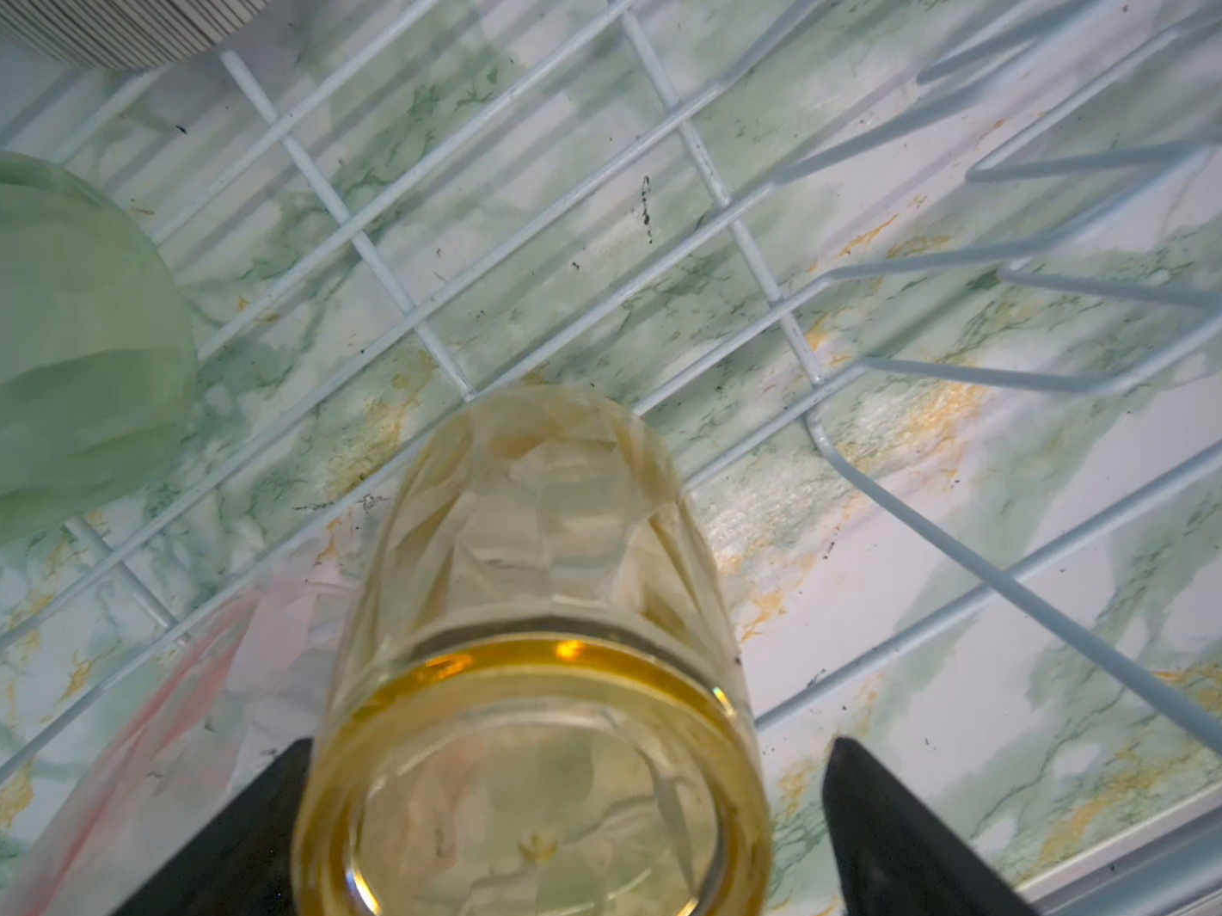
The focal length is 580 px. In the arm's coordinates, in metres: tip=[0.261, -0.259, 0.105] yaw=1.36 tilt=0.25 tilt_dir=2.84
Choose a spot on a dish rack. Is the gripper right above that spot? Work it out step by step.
Dish rack: pixel (973, 68)
Spot straight below the gripper: (566, 771)
Error right in the image ≈ 0.115 m
Error up in the image ≈ 0.128 m
Image right, in the arm's axes = (cos(yaw), sin(yaw)) = (cos(1.36), sin(1.36)) = (0.209, 0.978)
Image up, in the arm's axes = (-sin(yaw), cos(yaw)) = (-0.978, 0.209)
Move = error right × image right + error up × image up = 0.115 × (0.209, 0.978) + 0.128 × (-0.978, 0.209) = (-0.101, 0.139) m
Target = tip + move = (0.261, -0.259) + (-0.101, 0.139) = (0.160, -0.120) m
Distance to move = √((-0.101)² + 0.139²) = 0.172 m
Lined up (within 0.02 m)? 0.172 ≥ 0.02, so no
